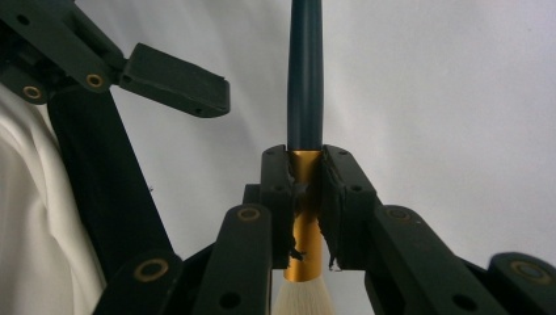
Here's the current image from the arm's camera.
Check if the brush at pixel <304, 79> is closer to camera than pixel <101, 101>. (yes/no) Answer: Yes.
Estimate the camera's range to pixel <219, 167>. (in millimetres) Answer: 189 mm.
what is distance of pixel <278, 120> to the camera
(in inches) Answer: 6.9 in.
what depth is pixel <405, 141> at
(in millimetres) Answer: 158 mm.
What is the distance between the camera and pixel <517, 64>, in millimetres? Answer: 142 mm.
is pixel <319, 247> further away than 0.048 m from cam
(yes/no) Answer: Yes.
